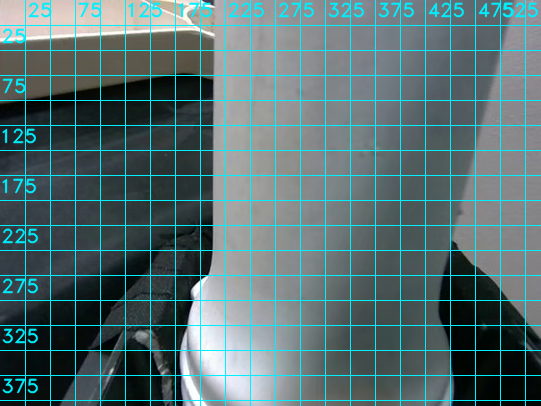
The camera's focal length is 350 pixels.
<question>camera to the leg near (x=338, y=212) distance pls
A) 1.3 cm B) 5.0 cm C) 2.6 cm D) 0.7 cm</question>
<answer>B) 5.0 cm</answer>
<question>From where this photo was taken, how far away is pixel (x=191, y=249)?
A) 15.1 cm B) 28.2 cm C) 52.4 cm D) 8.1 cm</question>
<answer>D) 8.1 cm</answer>
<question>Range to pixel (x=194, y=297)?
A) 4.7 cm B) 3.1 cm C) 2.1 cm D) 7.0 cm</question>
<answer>D) 7.0 cm</answer>
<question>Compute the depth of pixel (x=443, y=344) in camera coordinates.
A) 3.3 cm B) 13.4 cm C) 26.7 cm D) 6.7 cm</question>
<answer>D) 6.7 cm</answer>
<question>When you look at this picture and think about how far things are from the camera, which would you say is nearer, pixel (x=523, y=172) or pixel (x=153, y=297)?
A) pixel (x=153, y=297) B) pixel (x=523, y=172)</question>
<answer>A) pixel (x=153, y=297)</answer>
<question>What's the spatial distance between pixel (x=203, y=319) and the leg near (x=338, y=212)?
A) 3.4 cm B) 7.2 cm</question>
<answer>A) 3.4 cm</answer>
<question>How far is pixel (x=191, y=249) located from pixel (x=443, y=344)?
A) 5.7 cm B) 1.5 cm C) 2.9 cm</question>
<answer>A) 5.7 cm</answer>
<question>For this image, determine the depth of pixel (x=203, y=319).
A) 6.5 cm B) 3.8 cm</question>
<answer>A) 6.5 cm</answer>
